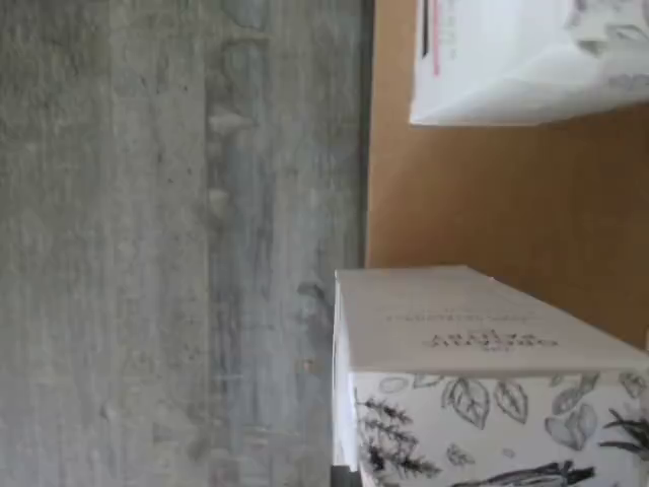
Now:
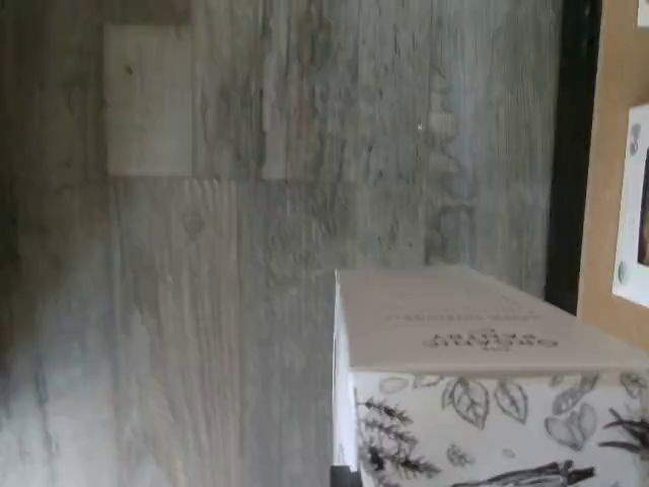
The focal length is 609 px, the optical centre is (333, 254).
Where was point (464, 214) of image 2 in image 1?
[257, 50]
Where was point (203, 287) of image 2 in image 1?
out of view
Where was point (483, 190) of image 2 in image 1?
[279, 18]
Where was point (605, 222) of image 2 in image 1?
[402, 27]
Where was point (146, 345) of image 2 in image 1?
out of view
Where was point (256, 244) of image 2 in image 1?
out of view
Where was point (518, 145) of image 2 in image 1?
out of view
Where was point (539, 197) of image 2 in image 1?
[351, 30]
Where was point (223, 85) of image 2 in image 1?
out of view
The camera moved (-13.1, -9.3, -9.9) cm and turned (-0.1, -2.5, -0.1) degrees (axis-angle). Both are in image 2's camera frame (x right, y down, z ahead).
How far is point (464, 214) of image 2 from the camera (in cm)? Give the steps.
Match in image 1: (257, 50)
Lens distortion: small
With the camera's turn undone = (257, 50) rotated by (0.1, 2.5, 0.1) degrees = (284, 50)
Disparity in x = 284 - 464 = -180 px
Pixels from centre = 284 - 333 = -49 px
Depth = (focal length * move right - pixels from centre * move ahead) / disparity = (609 * (-13.1) - (-49) * (-9.9)) / (-180) = (-7977.9 - 485.1) / (-180) = -8463 / (-180) = 47.0 cm
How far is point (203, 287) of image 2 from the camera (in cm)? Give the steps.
Match in image 1: out of view, so can't triangulate
Depth by eye ~ 46.8 cm
